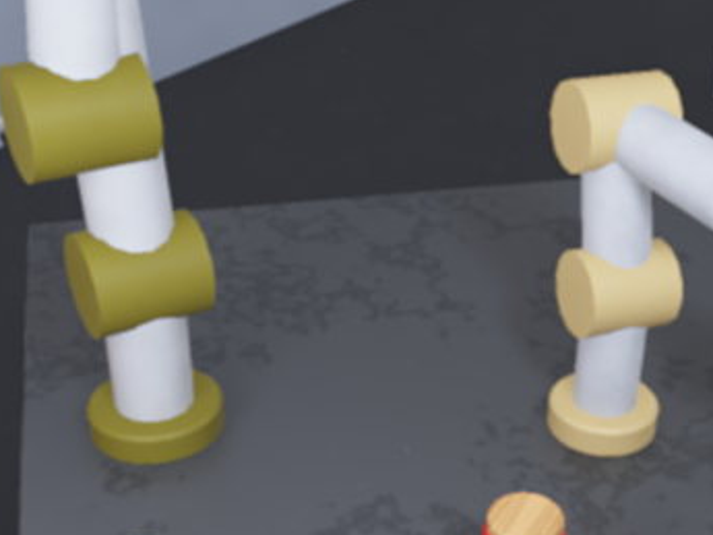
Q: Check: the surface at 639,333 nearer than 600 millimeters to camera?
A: nope
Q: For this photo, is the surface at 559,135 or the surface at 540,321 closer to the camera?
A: the surface at 559,135
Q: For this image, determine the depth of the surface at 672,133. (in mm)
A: ~1080 millimeters
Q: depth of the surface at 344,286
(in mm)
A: ~1538 millimeters
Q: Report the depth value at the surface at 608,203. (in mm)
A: ~1143 millimeters
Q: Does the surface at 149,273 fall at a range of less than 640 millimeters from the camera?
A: nope
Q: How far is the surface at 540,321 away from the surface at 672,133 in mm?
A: ~429 millimeters
